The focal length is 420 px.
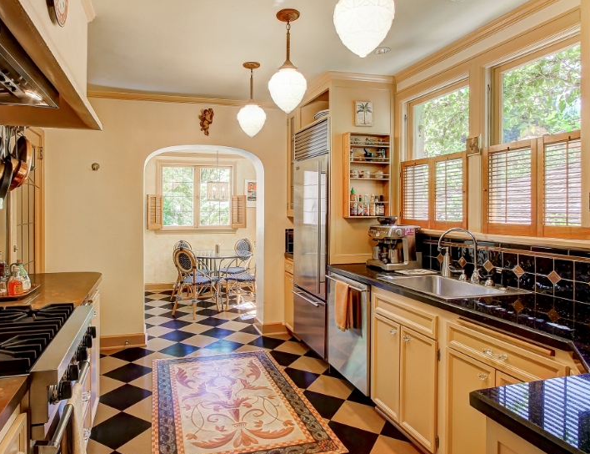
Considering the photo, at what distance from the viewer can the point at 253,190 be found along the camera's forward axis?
7425 mm

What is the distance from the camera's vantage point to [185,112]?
4.30 meters

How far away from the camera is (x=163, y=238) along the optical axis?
695 centimetres

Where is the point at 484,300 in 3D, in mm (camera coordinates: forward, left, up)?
(2161, -974, -375)

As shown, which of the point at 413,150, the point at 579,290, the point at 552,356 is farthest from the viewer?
the point at 413,150

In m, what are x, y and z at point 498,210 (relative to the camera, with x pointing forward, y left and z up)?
(2.73, -1.32, 0.11)

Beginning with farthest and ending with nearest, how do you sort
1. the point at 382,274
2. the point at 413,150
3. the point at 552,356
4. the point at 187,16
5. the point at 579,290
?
1. the point at 413,150
2. the point at 382,274
3. the point at 187,16
4. the point at 579,290
5. the point at 552,356

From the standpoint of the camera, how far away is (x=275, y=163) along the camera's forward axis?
4621mm

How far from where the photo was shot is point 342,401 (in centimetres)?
303

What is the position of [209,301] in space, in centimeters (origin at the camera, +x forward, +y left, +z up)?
(625, 129, -113)

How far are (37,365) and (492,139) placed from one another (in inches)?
110

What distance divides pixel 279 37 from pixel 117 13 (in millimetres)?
1050

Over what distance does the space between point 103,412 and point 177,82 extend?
284 centimetres

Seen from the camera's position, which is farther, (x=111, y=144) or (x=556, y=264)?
(x=111, y=144)

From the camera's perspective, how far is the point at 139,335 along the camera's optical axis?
13.7 ft

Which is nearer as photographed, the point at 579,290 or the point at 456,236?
the point at 579,290

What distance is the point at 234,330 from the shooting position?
4.74 metres

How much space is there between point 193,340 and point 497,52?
3724 mm

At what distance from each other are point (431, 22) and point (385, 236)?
1.48 metres

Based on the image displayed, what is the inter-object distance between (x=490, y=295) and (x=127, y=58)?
310 cm

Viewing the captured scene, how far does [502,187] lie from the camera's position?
2707 mm

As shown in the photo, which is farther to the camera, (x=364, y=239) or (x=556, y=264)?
(x=364, y=239)

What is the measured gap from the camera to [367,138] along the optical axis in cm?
363
